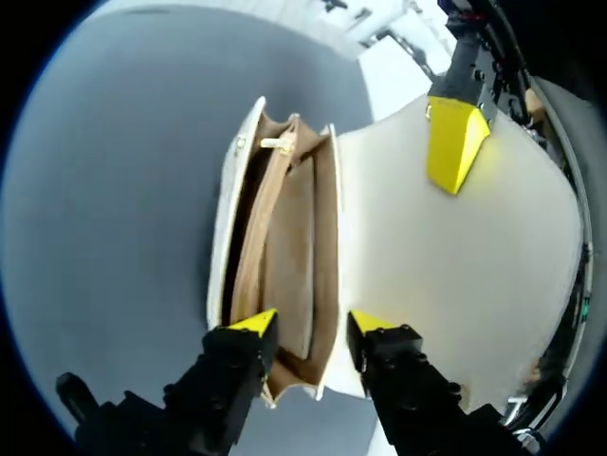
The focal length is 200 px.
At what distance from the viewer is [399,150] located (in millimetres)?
103

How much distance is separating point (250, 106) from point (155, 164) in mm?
153

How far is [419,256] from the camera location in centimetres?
8.9

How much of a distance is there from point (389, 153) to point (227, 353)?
0.437 feet

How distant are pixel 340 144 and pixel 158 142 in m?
0.199

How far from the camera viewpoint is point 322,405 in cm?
24.9

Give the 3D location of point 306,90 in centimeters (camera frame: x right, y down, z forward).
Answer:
(-1.2, -26.6, 30.0)

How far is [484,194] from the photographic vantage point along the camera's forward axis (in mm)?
62

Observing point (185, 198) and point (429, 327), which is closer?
point (429, 327)

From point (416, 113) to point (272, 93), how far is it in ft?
0.841

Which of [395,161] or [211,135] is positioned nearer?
[395,161]

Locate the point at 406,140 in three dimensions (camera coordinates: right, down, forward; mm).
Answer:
(54, -56, 99)

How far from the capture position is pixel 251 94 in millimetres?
235

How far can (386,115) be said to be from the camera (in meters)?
0.381

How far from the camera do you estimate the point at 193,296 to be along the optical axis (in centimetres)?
17.4

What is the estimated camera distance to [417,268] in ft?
0.291

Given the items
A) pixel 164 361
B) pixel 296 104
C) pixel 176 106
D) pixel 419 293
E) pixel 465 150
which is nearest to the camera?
pixel 465 150

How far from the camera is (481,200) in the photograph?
63 mm

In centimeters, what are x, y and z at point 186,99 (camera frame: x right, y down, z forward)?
(-16.4, -17.7, 17.7)

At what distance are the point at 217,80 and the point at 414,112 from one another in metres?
0.273

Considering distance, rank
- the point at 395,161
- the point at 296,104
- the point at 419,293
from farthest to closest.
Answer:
1. the point at 296,104
2. the point at 395,161
3. the point at 419,293

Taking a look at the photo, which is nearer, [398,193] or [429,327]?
[429,327]
